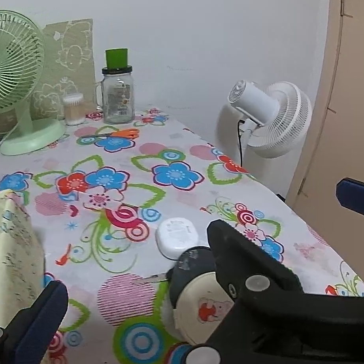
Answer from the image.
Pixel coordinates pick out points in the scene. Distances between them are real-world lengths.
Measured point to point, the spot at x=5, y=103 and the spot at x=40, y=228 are twenty-eight centimetres apart.
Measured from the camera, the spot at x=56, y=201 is thirty-two centimetres away.
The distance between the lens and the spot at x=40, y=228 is twenty-seven centimetres.
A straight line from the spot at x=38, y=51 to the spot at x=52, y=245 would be thirty-four centimetres long.
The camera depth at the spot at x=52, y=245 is twenty-five centimetres.
